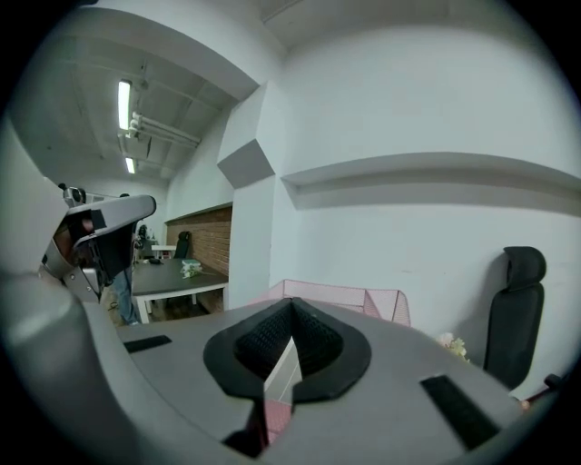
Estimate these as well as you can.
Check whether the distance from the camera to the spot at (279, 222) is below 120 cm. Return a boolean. true
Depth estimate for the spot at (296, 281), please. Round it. ~37 cm
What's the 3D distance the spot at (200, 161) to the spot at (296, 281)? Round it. ~243 cm
